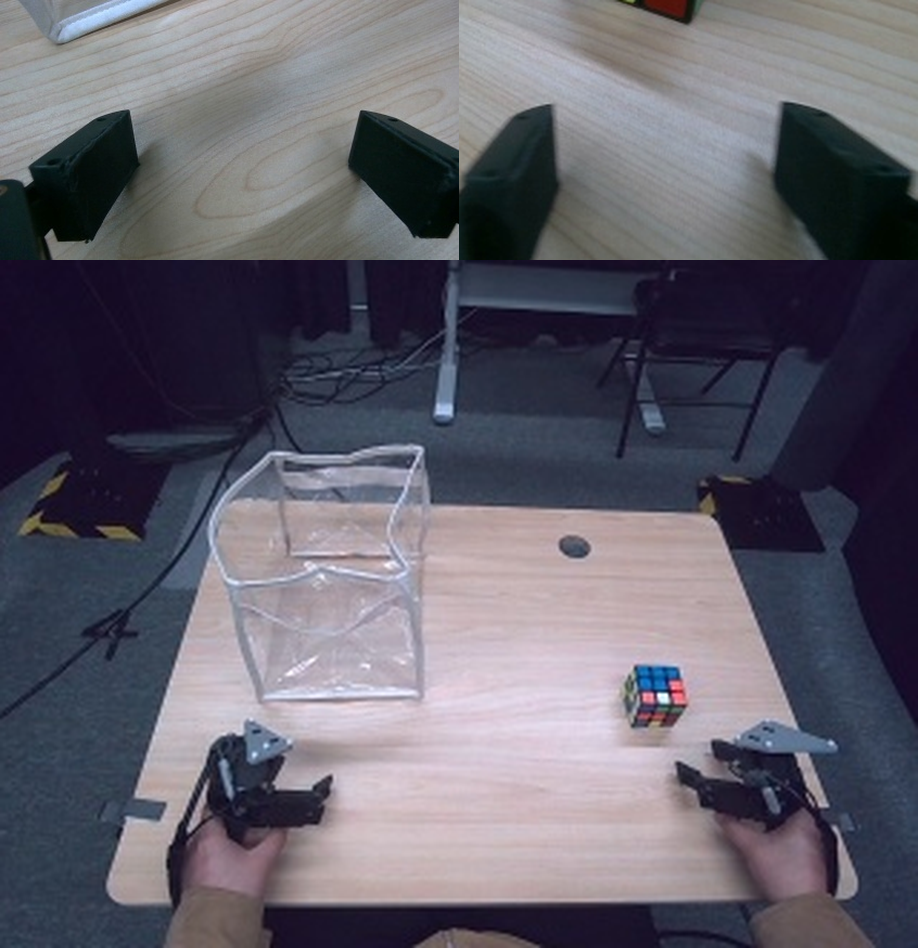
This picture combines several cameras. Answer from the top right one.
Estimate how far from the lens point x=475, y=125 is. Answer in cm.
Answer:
Approximately 10.8 cm
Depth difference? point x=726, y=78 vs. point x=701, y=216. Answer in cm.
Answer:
Approximately 2.0 cm
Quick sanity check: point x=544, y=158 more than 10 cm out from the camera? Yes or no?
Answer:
No
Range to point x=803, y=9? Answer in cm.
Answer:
Approximately 14.4 cm
